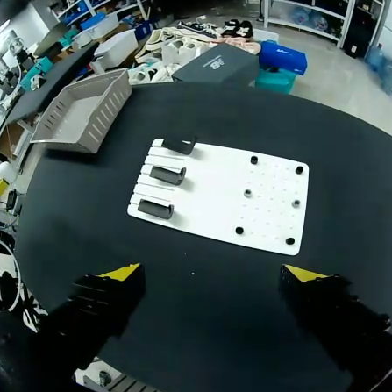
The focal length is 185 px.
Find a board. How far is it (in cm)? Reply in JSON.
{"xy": [271, 207], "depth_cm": 28.2}
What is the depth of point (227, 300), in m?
0.257
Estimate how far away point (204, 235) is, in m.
0.285
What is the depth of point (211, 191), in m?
0.302
